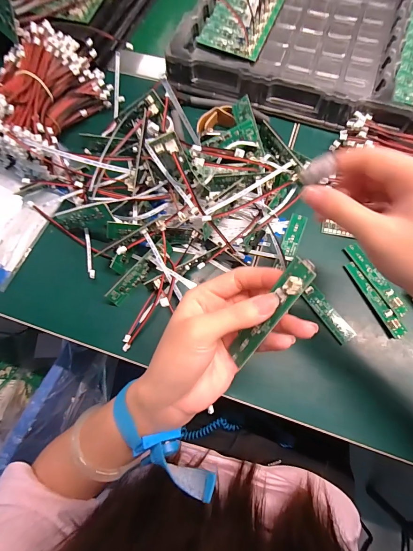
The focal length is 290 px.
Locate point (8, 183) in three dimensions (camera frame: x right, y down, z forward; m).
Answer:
(-0.231, -0.107, 0.340)

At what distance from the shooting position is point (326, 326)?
287mm

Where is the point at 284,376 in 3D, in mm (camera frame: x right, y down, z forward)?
(74, 95, 275)

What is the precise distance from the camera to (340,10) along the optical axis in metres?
0.41

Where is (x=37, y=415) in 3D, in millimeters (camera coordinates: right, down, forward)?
(-242, 199, 416)

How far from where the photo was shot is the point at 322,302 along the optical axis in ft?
0.96

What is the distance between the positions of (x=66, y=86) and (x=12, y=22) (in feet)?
0.26

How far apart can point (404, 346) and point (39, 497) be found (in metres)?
0.35

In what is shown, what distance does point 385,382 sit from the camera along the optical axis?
275 mm

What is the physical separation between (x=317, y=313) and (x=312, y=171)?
0.491ft

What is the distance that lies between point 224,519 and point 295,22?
1.986ft

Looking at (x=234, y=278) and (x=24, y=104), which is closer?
(x=234, y=278)

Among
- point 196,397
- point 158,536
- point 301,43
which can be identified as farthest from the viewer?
point 301,43

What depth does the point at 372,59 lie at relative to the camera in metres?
0.38

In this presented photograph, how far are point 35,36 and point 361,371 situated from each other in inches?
19.34

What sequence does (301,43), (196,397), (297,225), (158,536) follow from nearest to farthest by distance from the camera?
1. (196,397)
2. (158,536)
3. (297,225)
4. (301,43)

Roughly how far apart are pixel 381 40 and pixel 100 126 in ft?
1.28

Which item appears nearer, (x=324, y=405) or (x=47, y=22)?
(x=324, y=405)

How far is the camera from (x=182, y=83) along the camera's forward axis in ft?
1.26

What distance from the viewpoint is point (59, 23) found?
1.084 feet

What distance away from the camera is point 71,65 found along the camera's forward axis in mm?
327

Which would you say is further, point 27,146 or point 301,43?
point 301,43

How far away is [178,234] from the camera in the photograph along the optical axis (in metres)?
0.31
